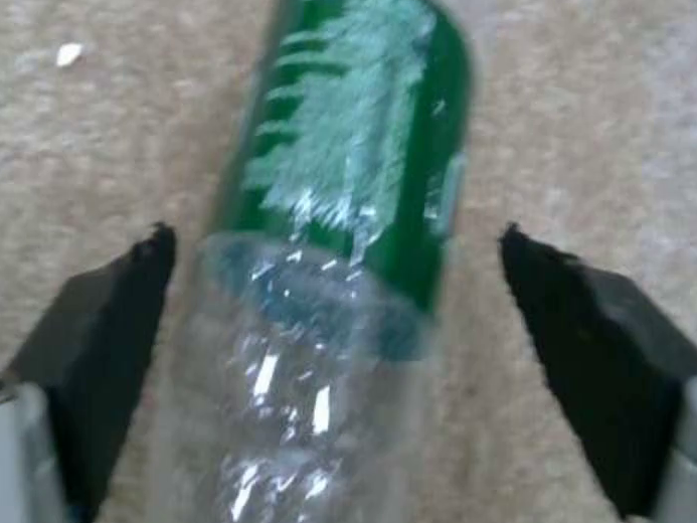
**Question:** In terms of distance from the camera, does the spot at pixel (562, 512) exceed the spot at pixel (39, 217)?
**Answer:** Yes.

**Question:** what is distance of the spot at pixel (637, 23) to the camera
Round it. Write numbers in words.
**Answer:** Nine inches.

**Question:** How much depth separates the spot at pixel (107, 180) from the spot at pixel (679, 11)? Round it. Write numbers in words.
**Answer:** Three inches.

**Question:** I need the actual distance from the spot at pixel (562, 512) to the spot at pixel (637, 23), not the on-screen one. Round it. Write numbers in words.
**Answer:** Six inches.

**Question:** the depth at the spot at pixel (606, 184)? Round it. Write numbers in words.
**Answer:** Eight inches.

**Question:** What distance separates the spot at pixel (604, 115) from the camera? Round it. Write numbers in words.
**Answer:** Eight inches.

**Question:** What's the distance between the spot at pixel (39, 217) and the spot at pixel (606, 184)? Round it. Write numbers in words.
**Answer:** Eight inches.

